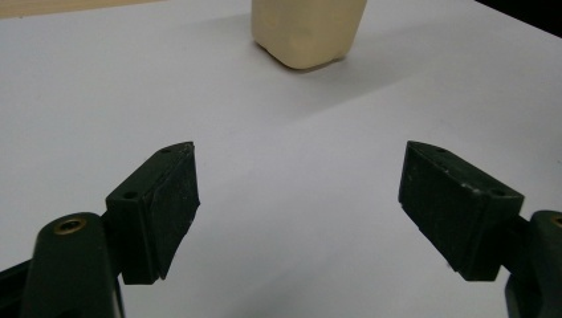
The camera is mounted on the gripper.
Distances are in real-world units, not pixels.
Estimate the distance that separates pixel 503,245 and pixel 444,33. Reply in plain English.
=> Just about 38.0 cm.
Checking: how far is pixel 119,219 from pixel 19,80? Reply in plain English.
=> Around 23.1 cm, point to point.
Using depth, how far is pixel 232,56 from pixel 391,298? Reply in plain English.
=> Estimated: 23.6 cm.
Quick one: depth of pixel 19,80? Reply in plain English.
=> Looks like 21.7 cm.
